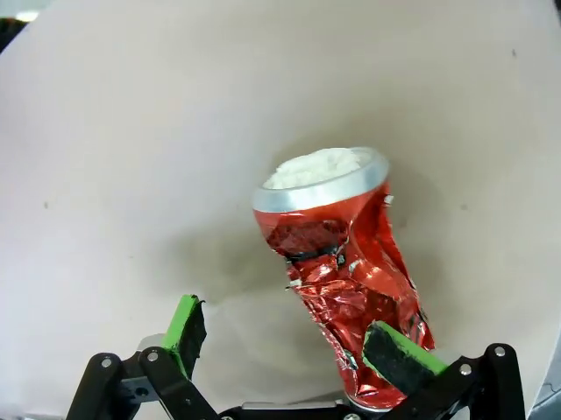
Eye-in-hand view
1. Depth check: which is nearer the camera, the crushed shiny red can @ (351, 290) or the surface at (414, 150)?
I'd say the crushed shiny red can @ (351, 290).
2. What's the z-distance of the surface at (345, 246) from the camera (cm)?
That's 10.0 cm.
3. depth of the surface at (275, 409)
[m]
Close to 0.075 m.
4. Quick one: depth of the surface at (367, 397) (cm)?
The camera is 12.5 cm from the surface at (367, 397).
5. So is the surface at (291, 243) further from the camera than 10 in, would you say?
No.
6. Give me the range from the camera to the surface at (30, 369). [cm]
Approximately 22.2 cm.
